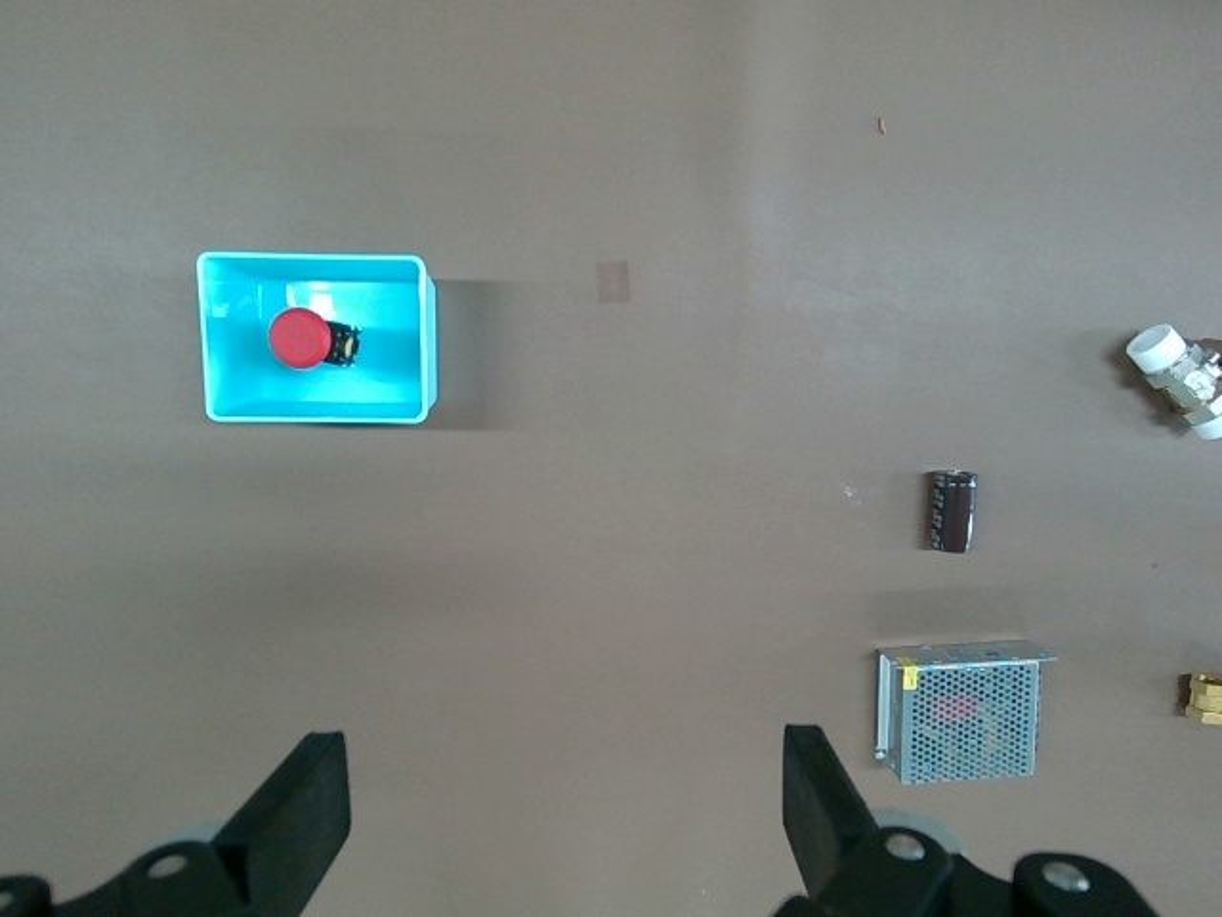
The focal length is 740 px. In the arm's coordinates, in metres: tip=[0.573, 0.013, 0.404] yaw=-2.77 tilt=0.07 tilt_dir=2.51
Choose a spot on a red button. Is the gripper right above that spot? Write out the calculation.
Red button: at (298, 335)
Where the gripper would land: (583, 470)
Gap right in the image ≈ -0.178 m
Gap up in the image ≈ 0.104 m
Image right, in the arm's axes = (cos(yaw), sin(yaw)) = (cos(-2.77), sin(-2.77)) = (-0.932, -0.363)
Image up, in the arm's axes = (-sin(yaw), cos(yaw)) = (0.363, -0.932)
Move = gap right × image right + gap up × image up = -0.178 × (-0.932, -0.363) + 0.104 × (0.363, -0.932) = (0.204, -0.032) m
Target = tip + move = (0.573, 0.013) + (0.204, -0.032) = (0.777, -0.019) m
Length of the move = √(0.204² + (-0.032)²) = 0.206 m
Lined up (within 0.02 m)? 0.206 ≥ 0.02, so no
